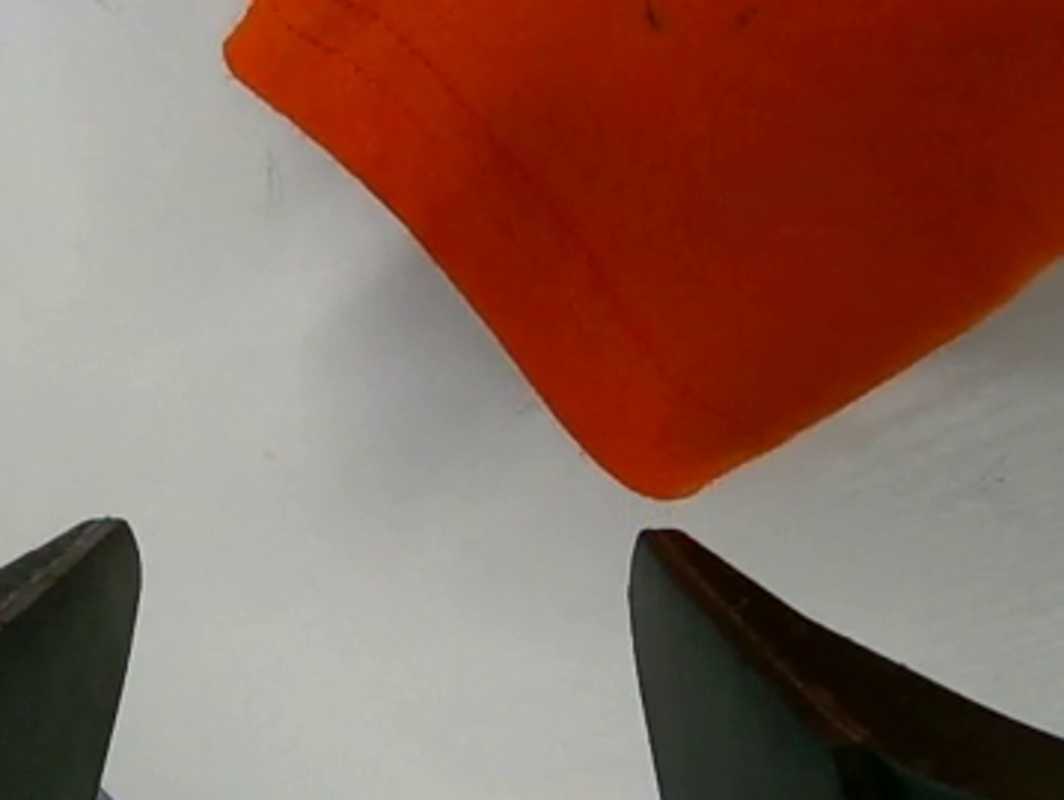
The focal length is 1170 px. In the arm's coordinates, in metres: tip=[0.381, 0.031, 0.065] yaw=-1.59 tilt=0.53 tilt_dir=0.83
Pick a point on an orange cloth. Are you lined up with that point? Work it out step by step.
Orange cloth: at (750, 22)
Spot straight below the gripper: (514, 375)
Error right in the picture: about 0.032 m
Error up in the picture: about 0.061 m
Picture right, in the arm's axes = (cos(yaw), sin(yaw)) = (cos(-1.59), sin(-1.59)) = (-0.019, -1.000)
Picture up, in the arm's axes = (-sin(yaw), cos(yaw)) = (1.000, -0.019)
Move = error right * picture right + error up * picture up = 0.032 * (-0.019, -1.000) + 0.061 * (1.000, -0.019) = (0.060, -0.033) m
Target = tip + move = (0.381, 0.031) + (0.060, -0.033) = (0.441, -0.002) m
Distance to move = sqrt(0.060^2 + (-0.033)^2) = 0.068 m
Lined up (within 0.02 m)? 0.068 >= 0.02, so no
